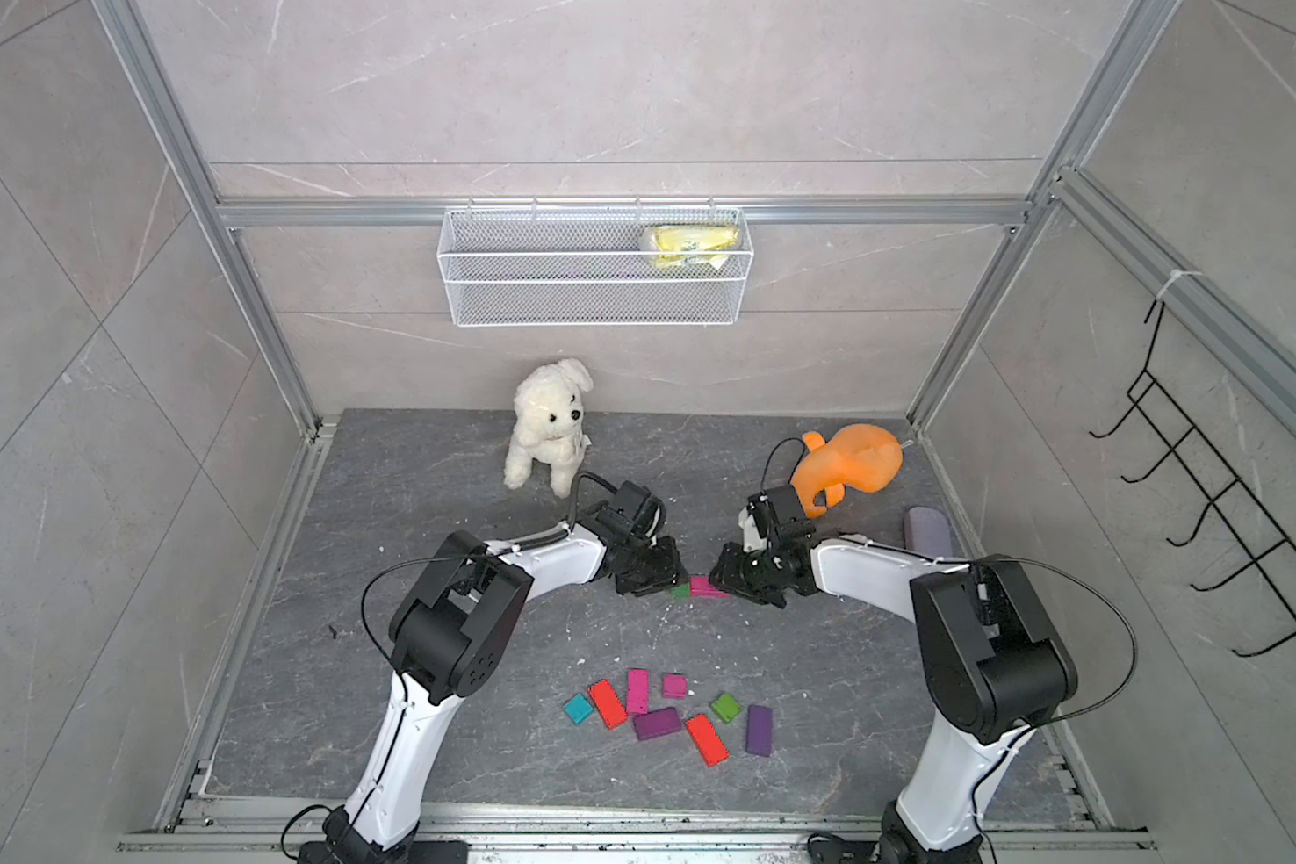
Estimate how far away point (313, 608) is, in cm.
99.1
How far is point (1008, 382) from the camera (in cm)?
104.4
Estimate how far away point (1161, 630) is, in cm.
76.7
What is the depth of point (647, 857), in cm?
77.0
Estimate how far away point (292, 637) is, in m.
0.951
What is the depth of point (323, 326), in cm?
111.3
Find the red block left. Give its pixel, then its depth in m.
(613, 711), 0.871 m
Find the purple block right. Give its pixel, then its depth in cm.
(759, 723), 87.0 cm
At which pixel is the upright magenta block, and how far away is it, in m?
(637, 680), 0.888 m
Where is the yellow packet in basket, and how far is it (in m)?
(713, 246), 0.861 m
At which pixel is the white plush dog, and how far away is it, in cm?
(550, 411), 98.2 cm
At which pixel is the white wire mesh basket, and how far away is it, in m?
(637, 266), 0.910 m
